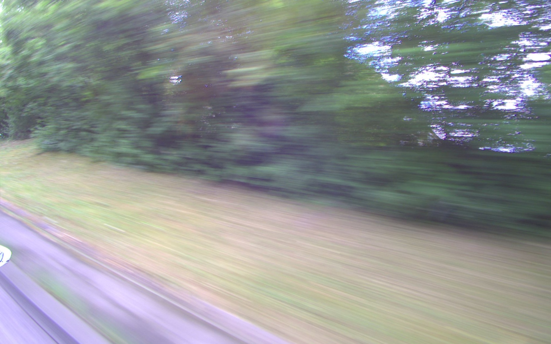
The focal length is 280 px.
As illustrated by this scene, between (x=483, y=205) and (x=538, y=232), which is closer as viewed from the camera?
(x=538, y=232)

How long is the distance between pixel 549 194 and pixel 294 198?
11.9 ft

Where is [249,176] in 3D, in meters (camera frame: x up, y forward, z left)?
(0.06, 5.76, 0.56)

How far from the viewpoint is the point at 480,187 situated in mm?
4013

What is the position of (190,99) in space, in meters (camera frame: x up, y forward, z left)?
(1.58, 5.79, 1.75)

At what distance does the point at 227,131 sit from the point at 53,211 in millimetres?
3814

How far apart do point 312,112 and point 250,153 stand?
1.52 meters

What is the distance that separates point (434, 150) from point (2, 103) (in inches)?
1252

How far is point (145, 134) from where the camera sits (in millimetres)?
7821

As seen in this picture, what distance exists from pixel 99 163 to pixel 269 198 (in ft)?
24.6

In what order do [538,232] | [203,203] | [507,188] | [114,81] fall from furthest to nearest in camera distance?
[114,81]
[203,203]
[507,188]
[538,232]

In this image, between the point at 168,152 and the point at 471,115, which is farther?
the point at 168,152

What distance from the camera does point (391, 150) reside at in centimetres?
450

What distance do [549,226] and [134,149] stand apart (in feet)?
28.8

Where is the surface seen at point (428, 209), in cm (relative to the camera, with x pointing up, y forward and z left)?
(-43, 429, -231)

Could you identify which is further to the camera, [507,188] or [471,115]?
[507,188]

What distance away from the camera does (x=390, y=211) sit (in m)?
4.38

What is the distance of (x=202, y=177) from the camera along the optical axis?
6795mm

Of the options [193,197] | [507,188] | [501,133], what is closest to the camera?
[501,133]

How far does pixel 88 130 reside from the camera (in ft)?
39.4

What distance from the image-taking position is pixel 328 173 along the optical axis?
5135 mm

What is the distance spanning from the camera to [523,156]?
358cm

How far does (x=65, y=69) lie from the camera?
7.51m
